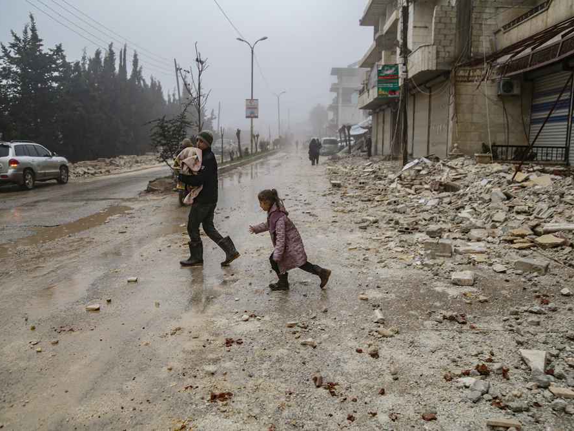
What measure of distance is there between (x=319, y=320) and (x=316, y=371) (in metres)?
0.91

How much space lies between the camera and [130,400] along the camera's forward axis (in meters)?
2.75

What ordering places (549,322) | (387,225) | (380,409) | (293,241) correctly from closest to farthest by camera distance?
(380,409), (549,322), (293,241), (387,225)

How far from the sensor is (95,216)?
983cm

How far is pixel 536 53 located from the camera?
38.7 ft

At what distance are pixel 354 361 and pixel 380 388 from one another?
381mm

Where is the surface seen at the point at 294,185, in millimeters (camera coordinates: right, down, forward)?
(285, -1069, 15529)

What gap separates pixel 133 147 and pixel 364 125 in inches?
879

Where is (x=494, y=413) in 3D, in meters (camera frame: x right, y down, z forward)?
(1.23, 1.17, 2.53)

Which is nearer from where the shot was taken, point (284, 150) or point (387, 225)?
point (387, 225)

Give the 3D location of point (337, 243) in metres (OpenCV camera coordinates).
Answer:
(0.81, 0.46, 6.88)

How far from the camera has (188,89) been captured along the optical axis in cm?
1794

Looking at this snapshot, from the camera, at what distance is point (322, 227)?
816 cm

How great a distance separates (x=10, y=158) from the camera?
14.4 meters

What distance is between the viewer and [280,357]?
3.28 meters

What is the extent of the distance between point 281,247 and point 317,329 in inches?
43.3

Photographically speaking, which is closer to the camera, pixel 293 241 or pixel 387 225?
pixel 293 241

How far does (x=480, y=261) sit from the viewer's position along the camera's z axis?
5502 mm

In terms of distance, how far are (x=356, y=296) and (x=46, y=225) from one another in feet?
23.0

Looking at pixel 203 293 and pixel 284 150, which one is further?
pixel 284 150

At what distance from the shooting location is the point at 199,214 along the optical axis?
18.8 feet

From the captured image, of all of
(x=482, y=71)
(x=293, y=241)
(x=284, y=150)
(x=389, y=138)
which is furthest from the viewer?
(x=284, y=150)

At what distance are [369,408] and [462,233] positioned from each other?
4969mm
